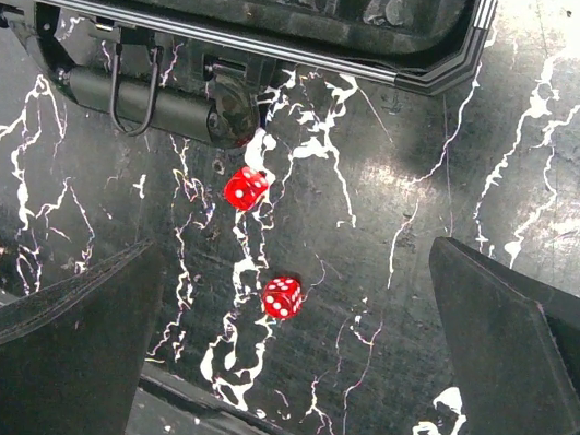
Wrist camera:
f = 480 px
- distance camera the red die at pixel (246, 186)
- About 253 mm
- need to line the fingers up with the red die at pixel (246, 186), which way, left or right?
- Left
